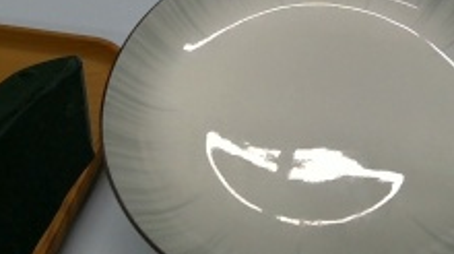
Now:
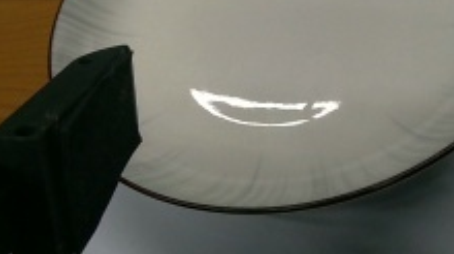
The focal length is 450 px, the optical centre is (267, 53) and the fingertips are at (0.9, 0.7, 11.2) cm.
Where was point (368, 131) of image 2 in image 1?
[394, 232]
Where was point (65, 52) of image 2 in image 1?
[111, 128]
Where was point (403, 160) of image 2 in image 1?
out of view
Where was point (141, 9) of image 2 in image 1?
[178, 85]
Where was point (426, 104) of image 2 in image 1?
[449, 211]
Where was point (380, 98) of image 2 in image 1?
[403, 200]
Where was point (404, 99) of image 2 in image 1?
[425, 204]
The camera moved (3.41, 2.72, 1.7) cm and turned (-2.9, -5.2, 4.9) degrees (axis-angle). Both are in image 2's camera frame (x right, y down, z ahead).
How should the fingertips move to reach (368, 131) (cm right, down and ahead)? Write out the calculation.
Match in image 1: (394, 232)
Lens distortion: small
Without the rotation = (394, 232) rotated by (2.9, 5.2, -4.9) degrees = (451, 198)
Disparity in x = 451 − 368 = 83 px
Pixels from centre = 451 − 267 = 184 px
Depth = (focal length × move right − pixels from centre × move ahead) ÷ disparity = (450 × 3.41 − 184 × 1.7) ÷ 83 = (1534.5 − 312.8) ÷ 83 = 1221.7 ÷ 83 = 14.7 cm
Right of the camera = (x − centre x) × depth ÷ focal length = (368 − 267) × 14.7 ÷ 450 = 3.3 cm
Down from the camera = (y − centre y) × depth ÷ focal length = (131 − 53) × 14.7 ÷ 450 = 2.5 cm
Offset = (right, down, depth) − fingertips = (3.3, 2.5, 14.7) − (0.9, 0.7, 11.2) = (2.4, 1.8, 3.5) cm
Would the fingertips close on that exact spot? no
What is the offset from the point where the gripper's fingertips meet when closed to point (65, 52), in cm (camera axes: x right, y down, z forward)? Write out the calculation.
Match in image 1: (111, 128)
Lens distortion: small
Without the rotation = (111, 128) rotated by (2.9, 5.2, -4.9) degrees = (162, 114)
Disparity in x = 162 − 65 = 97 px
Pixels from centre = 162 − 267 = -105 px
Depth = (focal length × move right − pixels from centre × move ahead) ÷ disparity = (450 × 3.41 − (-105) × 1.7) ÷ 97 = (1534.5 − (-178.5)) ÷ 97 = 1713 ÷ 97 = 17.7 cm
Right of the camera = (x − centre x) × depth ÷ focal length = (65 − 267) × 17.7 ÷ 450 = -7.9 cm
Down from the camera = (y − centre y) × depth ÷ focal length = (52 − 53) × 17.7 ÷ 450 = 0.0 cm
Offset = (right, down, depth) − fingertips = (-7.9, 0.0, 17.7) − (0.9, 0.7, 11.2) = (-8.8, -0.7, 6.5) cm
Would the fingertips close on that exact spot? no
